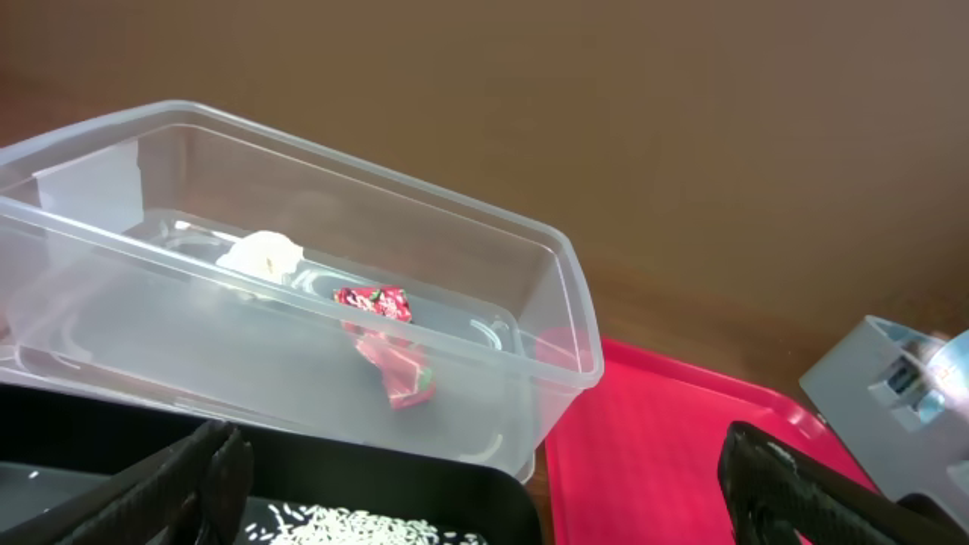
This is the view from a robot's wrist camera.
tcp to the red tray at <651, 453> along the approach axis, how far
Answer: 20 cm.
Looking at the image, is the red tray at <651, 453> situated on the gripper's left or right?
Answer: Right.
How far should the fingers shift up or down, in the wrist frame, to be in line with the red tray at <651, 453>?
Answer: Down by 21 cm.
